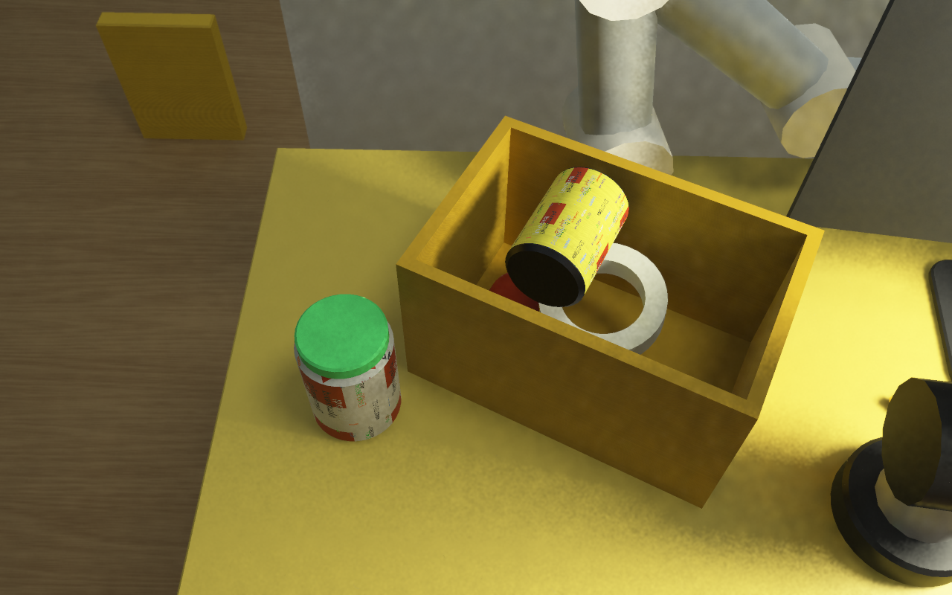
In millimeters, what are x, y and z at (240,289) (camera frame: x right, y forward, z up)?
(-543, 1887, 18)

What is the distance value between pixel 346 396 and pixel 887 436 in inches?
17.22

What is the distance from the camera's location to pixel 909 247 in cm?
90.0

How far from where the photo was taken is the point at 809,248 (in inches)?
26.63

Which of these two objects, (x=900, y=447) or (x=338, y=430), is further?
(x=338, y=430)

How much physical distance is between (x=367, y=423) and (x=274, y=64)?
6.142ft

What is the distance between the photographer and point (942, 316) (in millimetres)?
834

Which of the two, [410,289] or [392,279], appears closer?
[410,289]

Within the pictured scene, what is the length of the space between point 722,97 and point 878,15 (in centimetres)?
21.1

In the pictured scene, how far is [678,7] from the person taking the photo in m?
0.70

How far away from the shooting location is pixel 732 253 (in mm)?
743

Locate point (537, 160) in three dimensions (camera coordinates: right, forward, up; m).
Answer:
(0.058, 0.773, 0.130)

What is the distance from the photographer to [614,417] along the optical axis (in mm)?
677

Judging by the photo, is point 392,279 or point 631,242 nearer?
point 631,242

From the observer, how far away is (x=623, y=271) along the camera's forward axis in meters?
0.76

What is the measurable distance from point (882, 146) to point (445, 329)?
387mm

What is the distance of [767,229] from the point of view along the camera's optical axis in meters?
0.70
